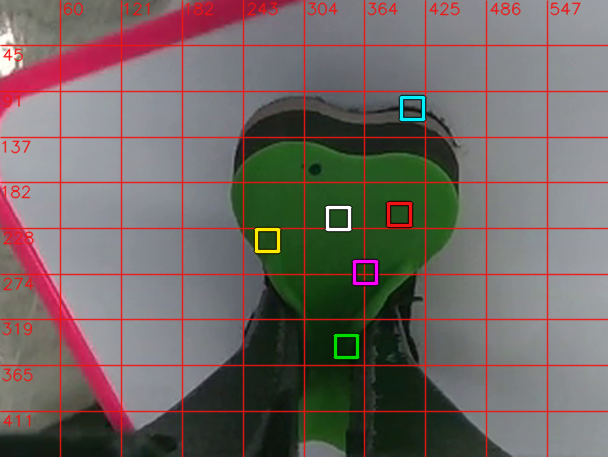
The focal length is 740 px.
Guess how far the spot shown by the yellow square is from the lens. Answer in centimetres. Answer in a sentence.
The z-distance from the camera to the spot shown by the yellow square is 12.2 centimetres.
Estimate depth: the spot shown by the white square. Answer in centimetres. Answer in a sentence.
The range from the camera to the spot shown by the white square is 11.9 centimetres.
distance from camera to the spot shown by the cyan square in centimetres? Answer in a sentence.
The camera is separated from the spot shown by the cyan square by 12.9 centimetres.
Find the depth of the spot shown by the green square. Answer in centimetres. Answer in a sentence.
The z-distance from the camera to the spot shown by the green square is 11.9 centimetres.
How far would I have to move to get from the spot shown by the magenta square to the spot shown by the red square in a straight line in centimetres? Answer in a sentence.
The estimated distance from the spot shown by the red square to the spot shown by the magenta square is 1.2 centimetres.
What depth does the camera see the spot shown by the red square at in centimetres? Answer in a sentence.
From the look of it, the spot shown by the red square is 11.8 centimetres from the camera.
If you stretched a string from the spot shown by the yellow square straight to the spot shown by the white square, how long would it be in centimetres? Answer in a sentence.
The spot shown by the yellow square and the spot shown by the white square sit about 1.3 centimetres from each other.
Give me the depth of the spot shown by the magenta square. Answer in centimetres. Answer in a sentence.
From the viewpoint of this photo, the spot shown by the magenta square is 12.3 centimetres away.
